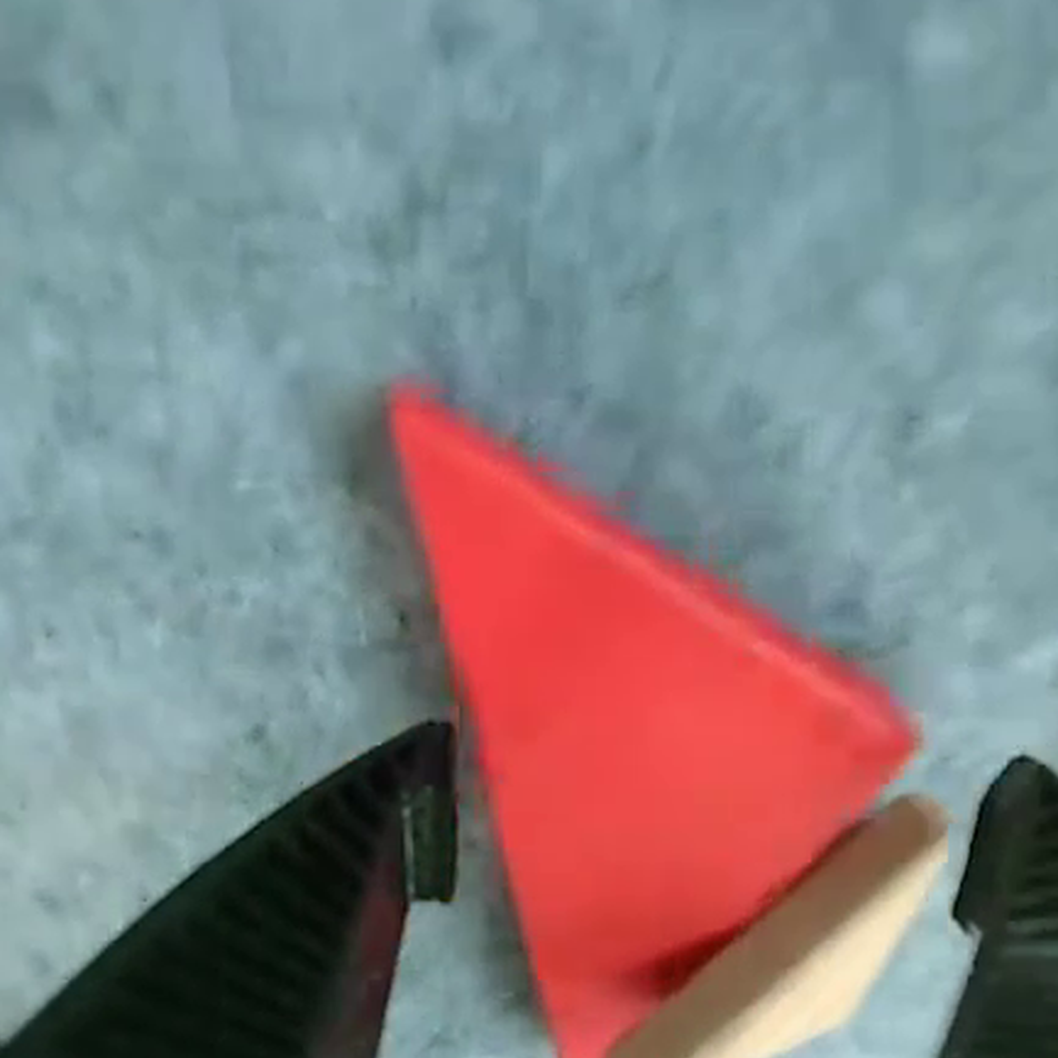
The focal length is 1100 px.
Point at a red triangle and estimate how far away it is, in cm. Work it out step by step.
Location: (680, 751)
Endpoints: (479, 740), (822, 651)
Apparent size = √((822 - 479)² + (740 - 651)²) = 354 px
Real size ≈ 3.9 cm
Distance = focal length · real size / apparent size = 1100 · 3.9 / 354 = 12.1 cm
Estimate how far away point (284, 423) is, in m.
0.116
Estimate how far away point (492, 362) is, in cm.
11.3
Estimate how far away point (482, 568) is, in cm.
11.2
